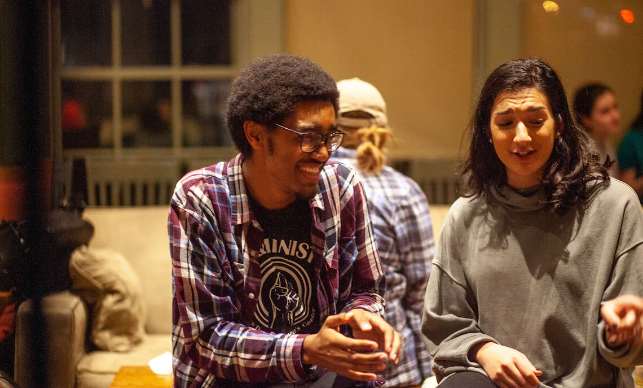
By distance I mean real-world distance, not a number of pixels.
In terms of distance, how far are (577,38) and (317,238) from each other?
2623 millimetres

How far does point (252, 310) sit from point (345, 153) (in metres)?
0.96

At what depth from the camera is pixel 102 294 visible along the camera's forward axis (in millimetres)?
2627

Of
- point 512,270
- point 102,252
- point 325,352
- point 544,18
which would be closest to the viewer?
point 325,352

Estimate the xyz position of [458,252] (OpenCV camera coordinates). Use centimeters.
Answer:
(33, 14, 149)

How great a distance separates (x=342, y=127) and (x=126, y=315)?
131 centimetres

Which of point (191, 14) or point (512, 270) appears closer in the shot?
point (512, 270)

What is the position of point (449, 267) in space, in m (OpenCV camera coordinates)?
(0.31, 0.18, 1.47)

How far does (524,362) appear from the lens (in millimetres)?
1283

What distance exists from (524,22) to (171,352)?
8.02 feet

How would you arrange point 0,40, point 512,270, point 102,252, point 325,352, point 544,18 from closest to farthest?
1. point 325,352
2. point 512,270
3. point 0,40
4. point 102,252
5. point 544,18

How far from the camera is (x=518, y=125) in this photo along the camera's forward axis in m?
1.39

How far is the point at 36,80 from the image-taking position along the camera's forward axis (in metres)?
2.28

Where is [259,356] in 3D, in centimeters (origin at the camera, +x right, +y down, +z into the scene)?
(-13, 34, 127)

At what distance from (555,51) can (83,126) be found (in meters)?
2.66

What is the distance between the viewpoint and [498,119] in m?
1.42

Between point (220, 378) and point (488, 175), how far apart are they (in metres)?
0.80

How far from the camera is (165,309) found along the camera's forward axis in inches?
114

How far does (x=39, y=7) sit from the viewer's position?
2.29 meters

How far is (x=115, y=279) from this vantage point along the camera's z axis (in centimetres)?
268

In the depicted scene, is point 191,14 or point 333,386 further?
point 191,14

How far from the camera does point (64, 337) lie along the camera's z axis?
2420 mm
